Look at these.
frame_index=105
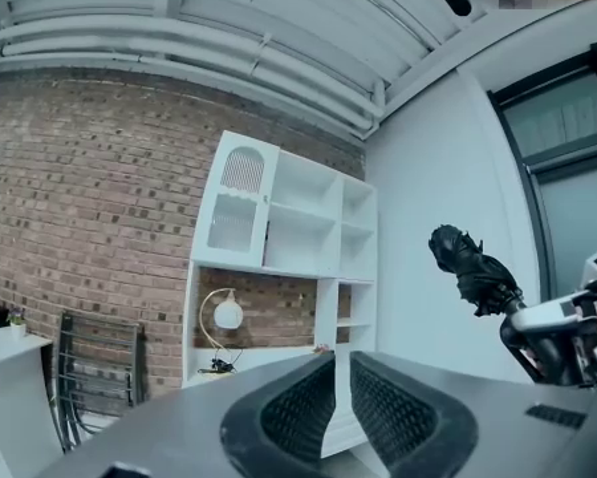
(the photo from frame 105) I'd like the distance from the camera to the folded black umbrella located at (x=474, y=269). ~0.23 m
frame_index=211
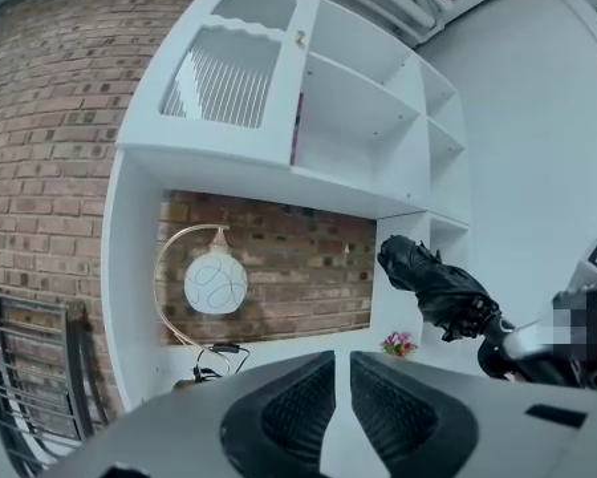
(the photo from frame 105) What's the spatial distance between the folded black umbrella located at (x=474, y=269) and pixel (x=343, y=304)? ~1.21 m
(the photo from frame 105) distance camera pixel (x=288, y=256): ~1.26 m
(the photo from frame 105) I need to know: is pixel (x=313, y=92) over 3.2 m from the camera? no
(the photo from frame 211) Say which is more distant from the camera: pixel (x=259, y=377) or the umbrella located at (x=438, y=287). the umbrella located at (x=438, y=287)
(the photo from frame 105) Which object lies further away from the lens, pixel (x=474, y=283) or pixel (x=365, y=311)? pixel (x=365, y=311)
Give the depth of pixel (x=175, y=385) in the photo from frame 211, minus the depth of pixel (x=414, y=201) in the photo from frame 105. -0.78 m
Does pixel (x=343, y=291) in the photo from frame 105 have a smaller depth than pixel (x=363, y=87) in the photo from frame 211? no
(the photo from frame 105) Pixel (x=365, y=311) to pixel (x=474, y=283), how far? ~1.07 m
